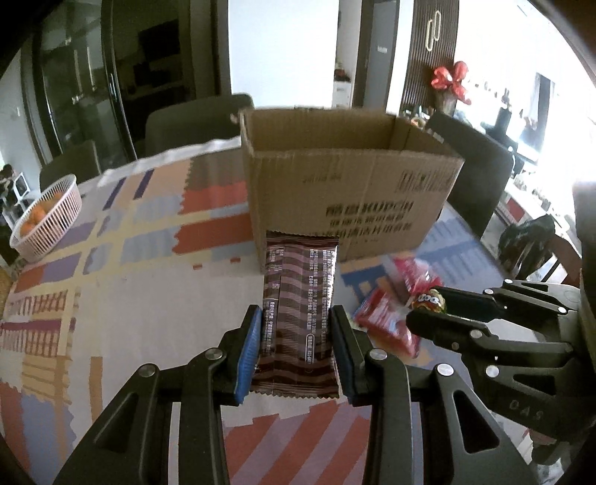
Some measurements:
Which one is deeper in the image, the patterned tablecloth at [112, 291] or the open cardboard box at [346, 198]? patterned tablecloth
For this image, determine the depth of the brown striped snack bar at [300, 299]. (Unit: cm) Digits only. 12.3
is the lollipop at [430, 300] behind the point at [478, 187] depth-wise No.
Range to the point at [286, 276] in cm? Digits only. 13.1
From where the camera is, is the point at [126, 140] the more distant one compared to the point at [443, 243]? Yes.
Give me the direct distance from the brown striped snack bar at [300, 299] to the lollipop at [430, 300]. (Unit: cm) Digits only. 9.1
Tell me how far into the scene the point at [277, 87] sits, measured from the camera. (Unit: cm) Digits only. 105.3
